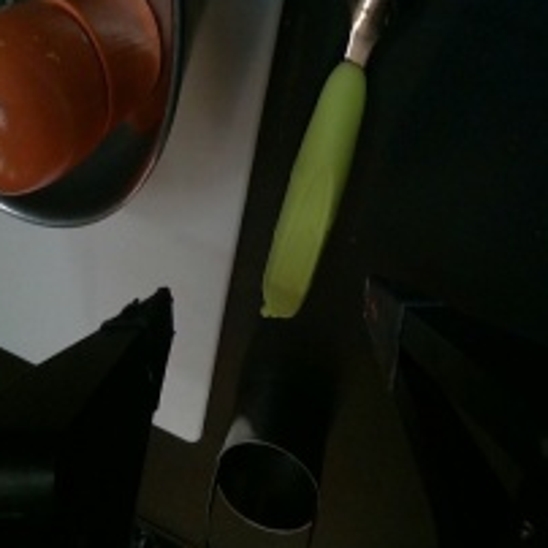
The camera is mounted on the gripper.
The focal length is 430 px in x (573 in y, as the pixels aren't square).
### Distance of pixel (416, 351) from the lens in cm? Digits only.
11.5

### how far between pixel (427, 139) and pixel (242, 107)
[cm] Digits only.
7.2

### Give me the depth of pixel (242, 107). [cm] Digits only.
16.9

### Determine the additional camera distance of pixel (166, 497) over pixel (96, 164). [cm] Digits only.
16.7

